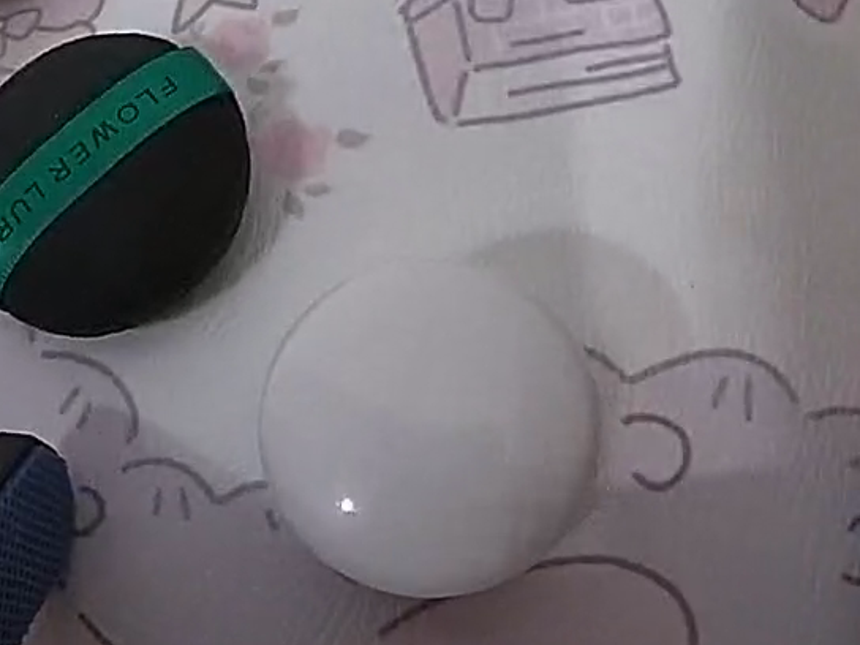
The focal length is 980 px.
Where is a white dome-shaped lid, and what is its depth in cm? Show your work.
Location: (430, 433)
Endpoints: (308, 309), (549, 551)
Size in pixels = √((549 - 308)² + (551 - 309)²) = 342 px
Actual size ≈ 3.6 cm
Distance = focal length × actual size / size in pixels = 980 × 3.6 / 342 = 10.3 cm
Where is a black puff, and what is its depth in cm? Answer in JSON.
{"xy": [101, 188], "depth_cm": 12.0}
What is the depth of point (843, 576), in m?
0.115
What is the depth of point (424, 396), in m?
0.097
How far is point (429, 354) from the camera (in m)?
0.099
